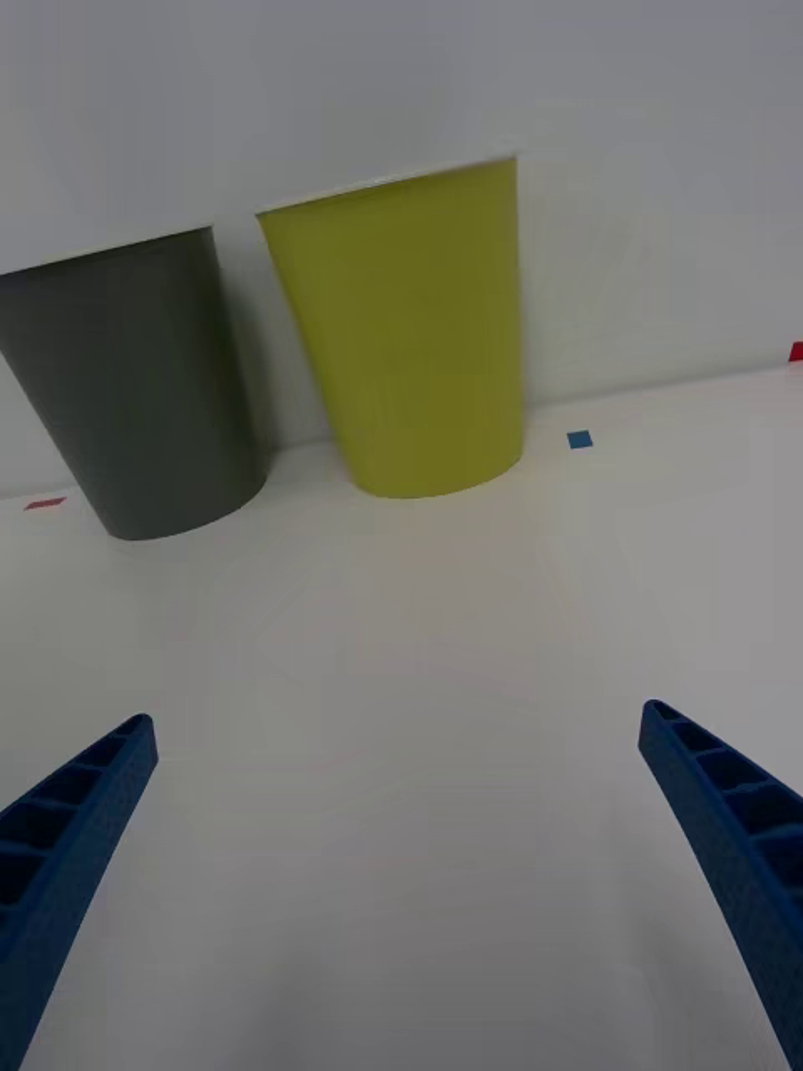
Edge to edge, the light green bin @ (419, 337) spans 17 centimetres.
As the crow flies, the light green bin @ (419, 337) to the gray bin @ (141, 402) is 22 centimetres.
